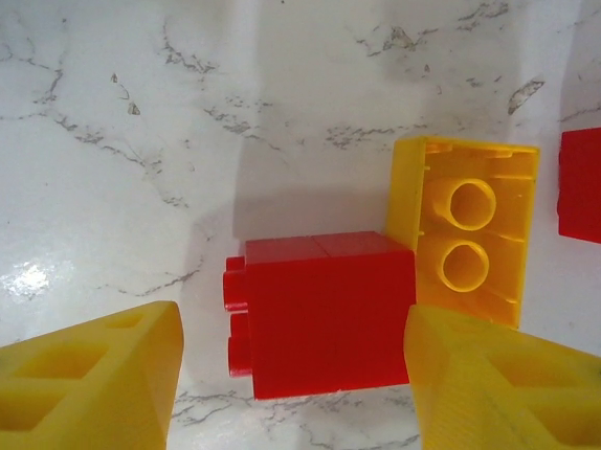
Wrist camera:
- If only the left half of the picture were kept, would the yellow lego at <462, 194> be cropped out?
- yes
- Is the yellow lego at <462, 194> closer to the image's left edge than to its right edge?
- no
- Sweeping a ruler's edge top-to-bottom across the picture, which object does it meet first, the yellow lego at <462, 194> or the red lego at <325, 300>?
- the yellow lego
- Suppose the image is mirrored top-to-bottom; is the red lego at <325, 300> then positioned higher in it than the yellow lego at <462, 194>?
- yes
